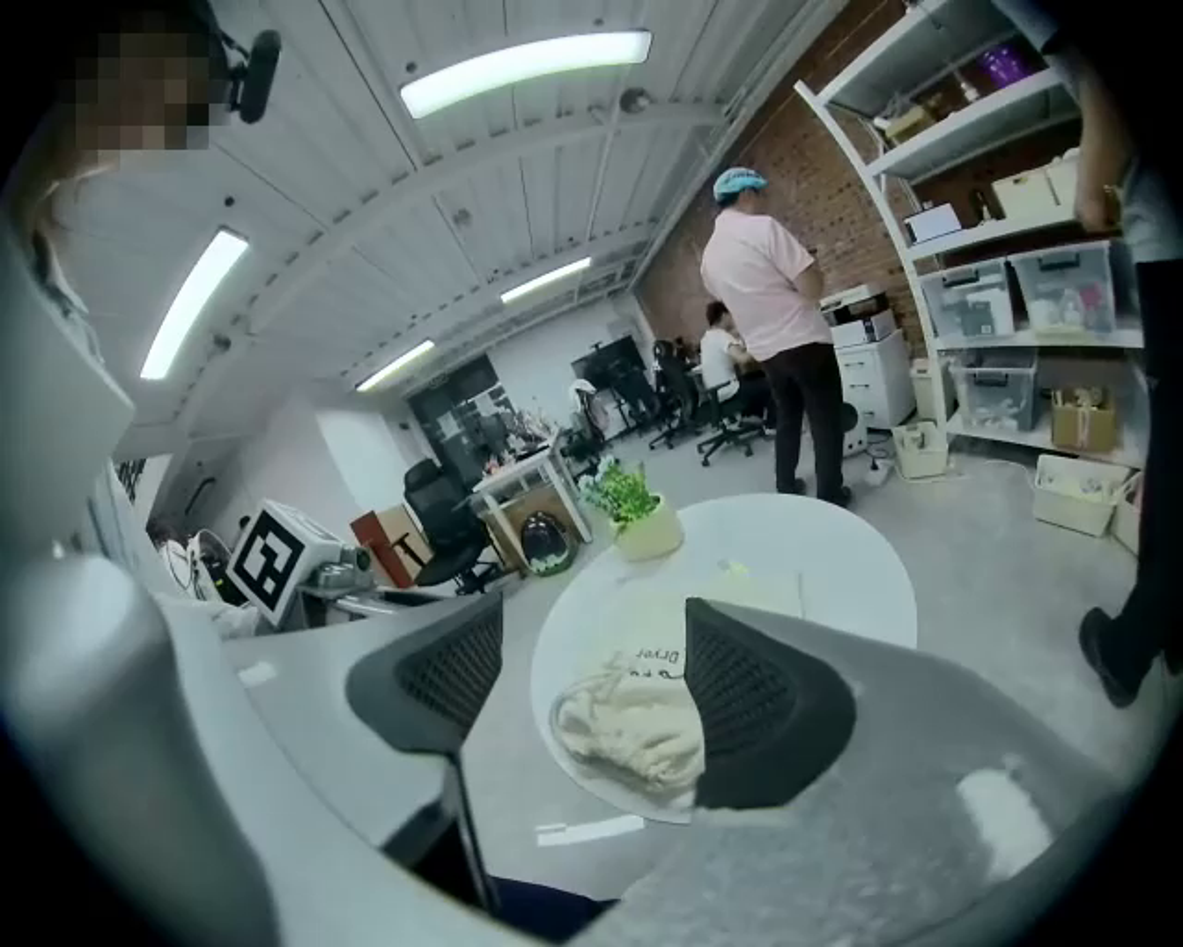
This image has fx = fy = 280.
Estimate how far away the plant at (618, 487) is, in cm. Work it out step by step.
True size ~ 10.3 cm
Endpoints: (600, 469), (645, 514)
Size in pixels = sqrt((645 - 600)**2 + (514 - 469)**2) = 64 px
Depth = focal length * true size / size in pixels = 280 * 10.3 / 64 = 45.1 cm
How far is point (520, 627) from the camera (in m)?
1.466
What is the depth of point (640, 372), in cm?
329.6
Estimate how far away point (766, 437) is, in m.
2.339
